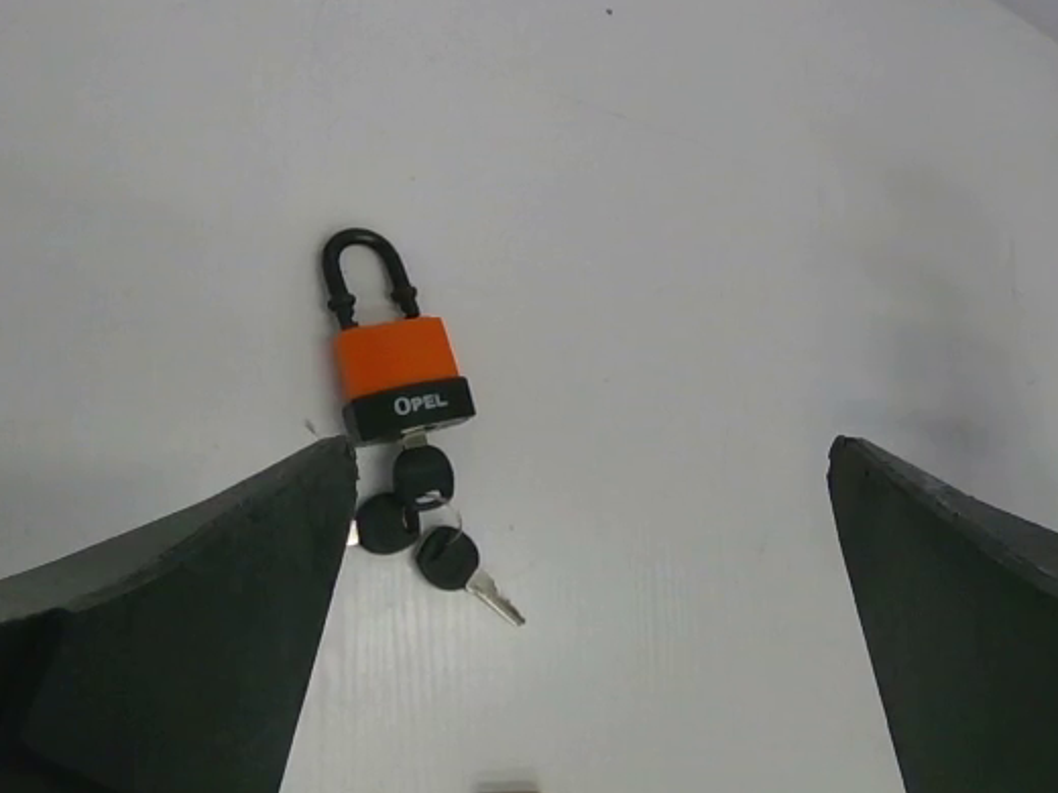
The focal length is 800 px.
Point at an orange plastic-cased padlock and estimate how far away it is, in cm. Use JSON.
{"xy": [397, 369], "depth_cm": 29.0}
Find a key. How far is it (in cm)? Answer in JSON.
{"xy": [446, 558], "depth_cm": 30.0}
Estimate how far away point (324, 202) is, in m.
0.31
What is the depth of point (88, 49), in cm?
27.4
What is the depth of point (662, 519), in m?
0.37
